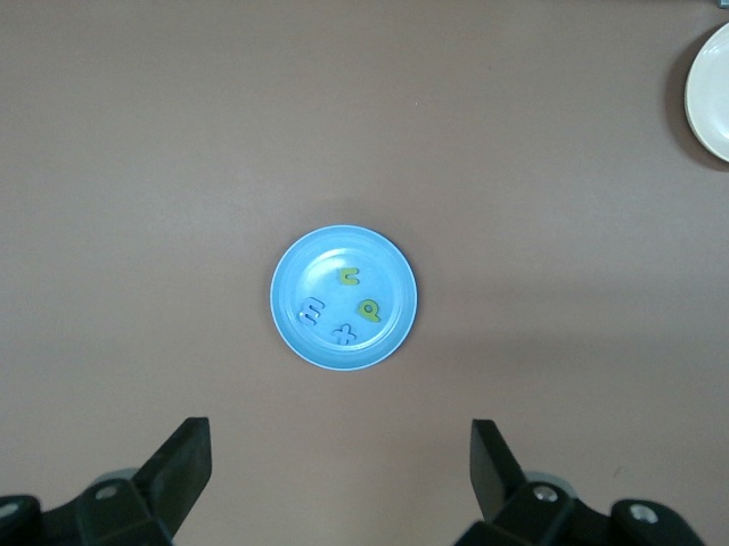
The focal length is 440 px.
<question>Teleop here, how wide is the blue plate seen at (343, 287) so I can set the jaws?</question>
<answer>Probably around 19.9 cm.</answer>
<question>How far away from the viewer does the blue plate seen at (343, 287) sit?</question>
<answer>61.8 cm, roughly.</answer>
